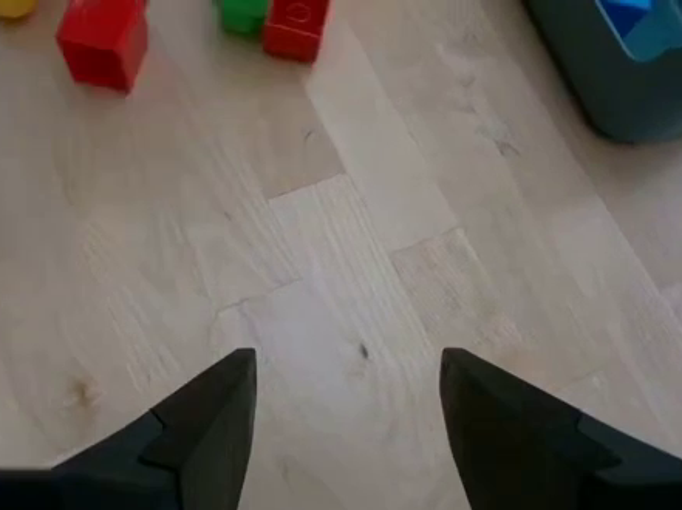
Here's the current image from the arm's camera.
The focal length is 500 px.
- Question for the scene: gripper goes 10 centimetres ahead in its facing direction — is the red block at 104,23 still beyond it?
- yep
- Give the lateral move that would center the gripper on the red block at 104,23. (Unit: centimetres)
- left: 10.8 centimetres
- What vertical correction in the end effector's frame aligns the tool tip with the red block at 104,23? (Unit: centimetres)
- up: 8.9 centimetres
